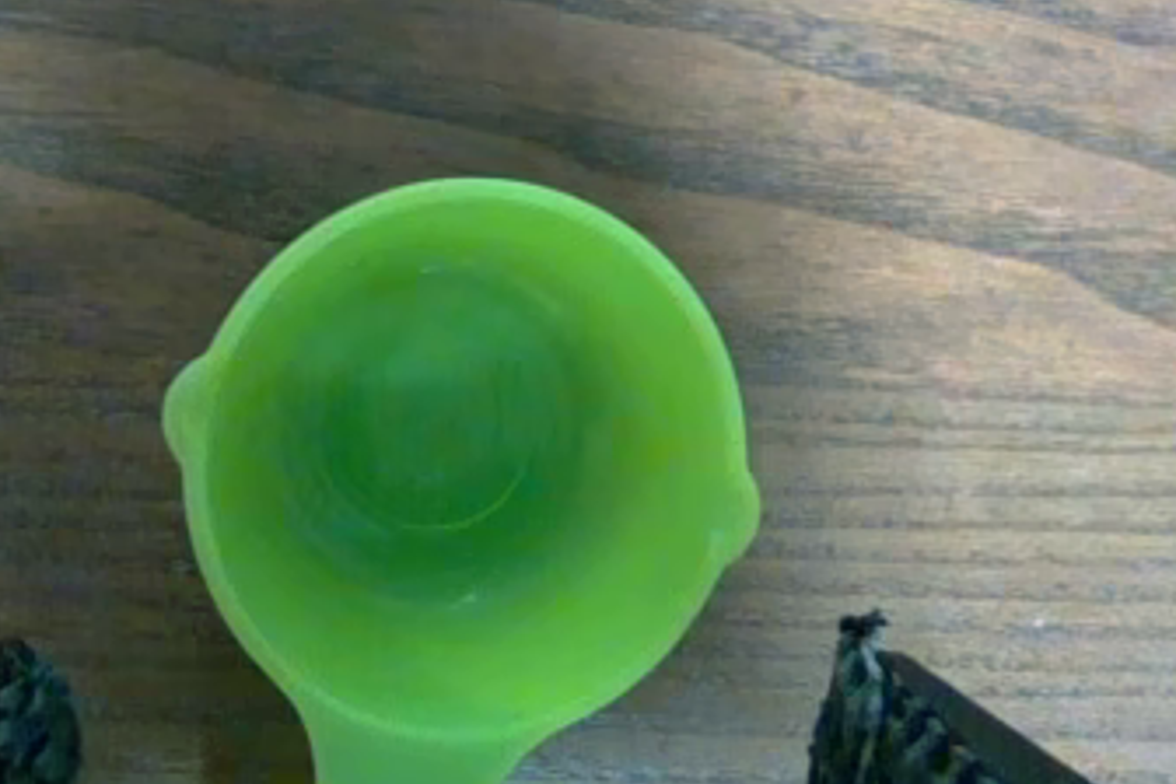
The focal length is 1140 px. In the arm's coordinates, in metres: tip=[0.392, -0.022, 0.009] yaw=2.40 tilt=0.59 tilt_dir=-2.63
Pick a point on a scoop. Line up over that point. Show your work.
Scoop: at (456, 428)
Going straight down, the gripper lands at: (442, 722)
Error right in the image ≈ 0.003 m
Error up in the image ≈ 0.025 m
Image right, in the arm's axes = (cos(yaw), sin(yaw)) = (cos(2.40), sin(2.40)) = (-0.737, 0.675)
Image up, in the arm's axes = (-sin(yaw), cos(yaw)) = (-0.675, -0.737)
Move = error right × image right + error up × image up = 0.003 × (-0.737, 0.675) + 0.025 × (-0.675, -0.737) = (-0.019, -0.016) m
Goal = tip + move = (0.392, -0.022) + (-0.019, -0.016) = (0.373, -0.038) m
Distance to move = √((-0.019)² + (-0.016)²) = 0.025 m
Lined up before the move (within 0.02 m)? 0.025 ≥ 0.02, so no
